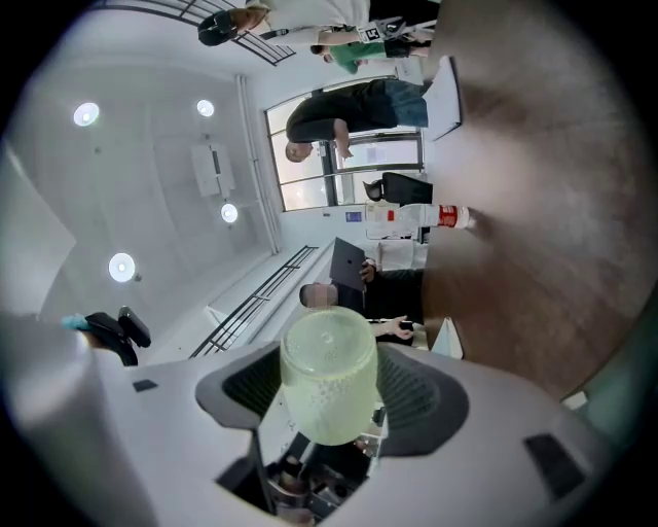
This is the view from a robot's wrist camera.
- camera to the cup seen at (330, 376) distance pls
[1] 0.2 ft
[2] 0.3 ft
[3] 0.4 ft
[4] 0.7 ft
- [2] 0.3 ft
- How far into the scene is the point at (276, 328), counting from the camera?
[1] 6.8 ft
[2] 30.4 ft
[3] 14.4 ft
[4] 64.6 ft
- [1] 6.8 ft
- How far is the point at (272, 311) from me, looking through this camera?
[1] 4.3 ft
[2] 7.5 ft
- [2] 7.5 ft
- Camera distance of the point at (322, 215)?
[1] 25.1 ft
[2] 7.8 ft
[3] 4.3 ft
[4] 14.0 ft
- [4] 14.0 ft
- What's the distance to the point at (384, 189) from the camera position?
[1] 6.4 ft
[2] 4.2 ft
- [2] 4.2 ft
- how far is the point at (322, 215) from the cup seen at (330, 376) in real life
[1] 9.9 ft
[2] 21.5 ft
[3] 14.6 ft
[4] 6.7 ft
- [3] 14.6 ft
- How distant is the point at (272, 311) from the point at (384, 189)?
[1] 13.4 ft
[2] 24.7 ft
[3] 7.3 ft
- [3] 7.3 ft
